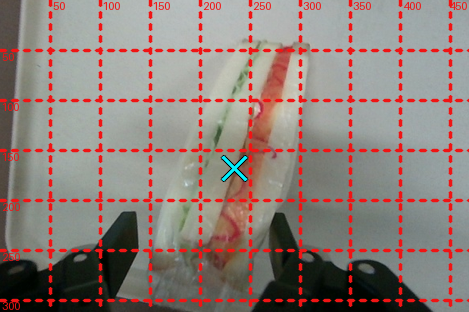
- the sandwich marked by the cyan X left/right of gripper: Right.
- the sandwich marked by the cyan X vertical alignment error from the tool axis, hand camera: Up by 3.6 cm.
